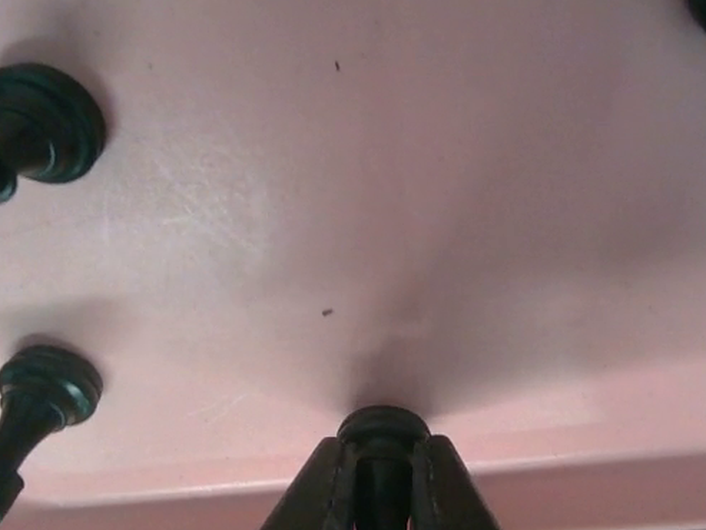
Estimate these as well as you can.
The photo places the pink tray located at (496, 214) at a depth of 3.1 inches.
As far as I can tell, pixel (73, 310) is 3.8 inches from the camera.
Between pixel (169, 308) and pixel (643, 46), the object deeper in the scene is pixel (169, 308).
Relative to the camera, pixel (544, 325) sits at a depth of 3.5 inches.
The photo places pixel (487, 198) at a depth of 3.1 inches.
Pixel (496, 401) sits 4.0 inches from the camera.
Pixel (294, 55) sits 2.7 inches from the camera.
